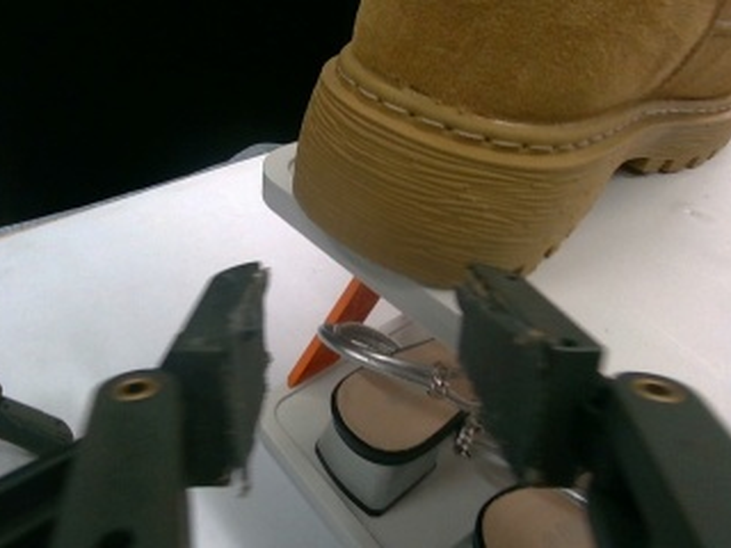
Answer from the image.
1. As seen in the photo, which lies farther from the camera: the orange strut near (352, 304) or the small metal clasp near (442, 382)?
The orange strut
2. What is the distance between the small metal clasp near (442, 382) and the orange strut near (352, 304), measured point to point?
Around 3.6in
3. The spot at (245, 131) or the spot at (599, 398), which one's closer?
The spot at (599, 398)
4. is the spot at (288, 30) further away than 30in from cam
Yes
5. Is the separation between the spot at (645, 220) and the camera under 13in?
Yes
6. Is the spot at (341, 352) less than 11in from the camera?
Yes
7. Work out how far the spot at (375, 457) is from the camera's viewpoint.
Around 8.9in
